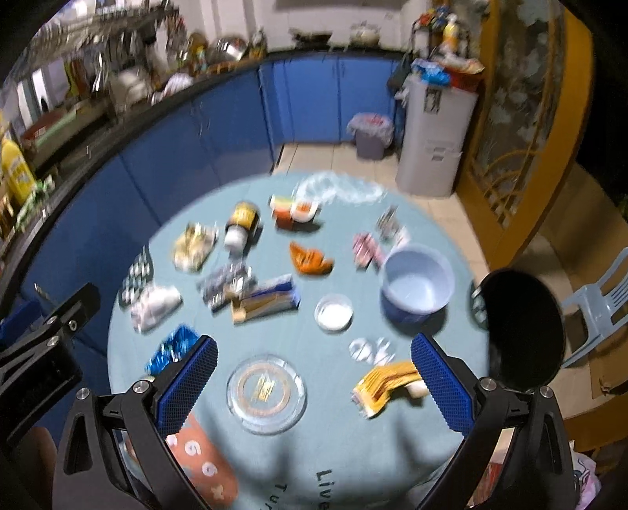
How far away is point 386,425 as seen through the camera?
195 mm

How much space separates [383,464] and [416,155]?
52.04 inches

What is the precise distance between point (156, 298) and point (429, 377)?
31.7 centimetres

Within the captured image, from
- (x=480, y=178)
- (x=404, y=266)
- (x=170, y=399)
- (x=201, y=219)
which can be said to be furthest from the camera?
(x=480, y=178)

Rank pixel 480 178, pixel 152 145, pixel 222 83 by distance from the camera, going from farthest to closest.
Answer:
pixel 480 178 → pixel 222 83 → pixel 152 145

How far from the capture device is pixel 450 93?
766 mm

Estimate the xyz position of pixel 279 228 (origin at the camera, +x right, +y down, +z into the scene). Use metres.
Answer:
(-0.054, -0.058, 0.366)

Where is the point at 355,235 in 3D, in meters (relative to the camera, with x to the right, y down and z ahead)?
(0.059, -0.044, 0.346)

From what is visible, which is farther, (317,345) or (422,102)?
(422,102)

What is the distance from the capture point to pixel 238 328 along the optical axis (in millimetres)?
270

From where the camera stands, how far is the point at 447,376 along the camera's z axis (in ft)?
0.237

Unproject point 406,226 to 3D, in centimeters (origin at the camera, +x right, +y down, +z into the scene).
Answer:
(14.4, -6.2, 35.6)

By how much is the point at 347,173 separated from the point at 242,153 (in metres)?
0.718

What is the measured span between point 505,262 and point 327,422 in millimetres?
1053

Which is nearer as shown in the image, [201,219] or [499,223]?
[201,219]

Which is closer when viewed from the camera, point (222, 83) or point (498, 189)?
point (222, 83)

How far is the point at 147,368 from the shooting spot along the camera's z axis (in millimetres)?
222

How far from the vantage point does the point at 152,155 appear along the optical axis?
18.85 inches

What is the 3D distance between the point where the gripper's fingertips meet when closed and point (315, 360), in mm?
131

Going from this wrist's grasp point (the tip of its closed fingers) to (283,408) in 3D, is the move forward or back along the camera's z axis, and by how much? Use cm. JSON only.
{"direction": "forward", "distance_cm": 8.3}

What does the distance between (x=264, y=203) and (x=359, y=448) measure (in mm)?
390

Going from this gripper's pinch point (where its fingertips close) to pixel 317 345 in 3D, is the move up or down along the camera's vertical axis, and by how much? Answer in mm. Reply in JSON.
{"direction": "down", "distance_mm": 50}

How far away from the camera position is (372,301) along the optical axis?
283mm

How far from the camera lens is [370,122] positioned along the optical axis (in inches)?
55.64

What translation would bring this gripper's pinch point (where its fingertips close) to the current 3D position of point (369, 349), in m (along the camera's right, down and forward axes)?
(0.058, 0.054, 0.118)

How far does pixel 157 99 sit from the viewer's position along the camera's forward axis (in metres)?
0.732

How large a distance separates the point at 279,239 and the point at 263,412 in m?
0.237
